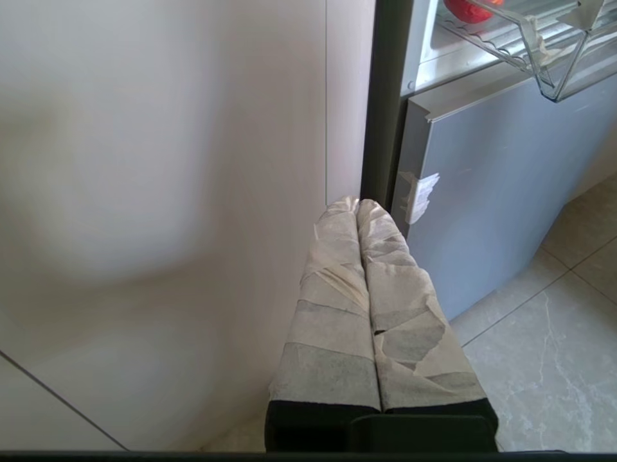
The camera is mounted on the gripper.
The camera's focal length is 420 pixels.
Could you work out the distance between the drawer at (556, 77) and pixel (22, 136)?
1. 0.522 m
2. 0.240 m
1. 0.522 m
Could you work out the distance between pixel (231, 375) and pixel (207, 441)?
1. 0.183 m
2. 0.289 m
2. 0.289 m
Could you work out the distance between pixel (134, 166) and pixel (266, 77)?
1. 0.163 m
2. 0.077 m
1. 0.163 m
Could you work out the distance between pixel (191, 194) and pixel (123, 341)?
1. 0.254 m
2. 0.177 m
1. 0.254 m
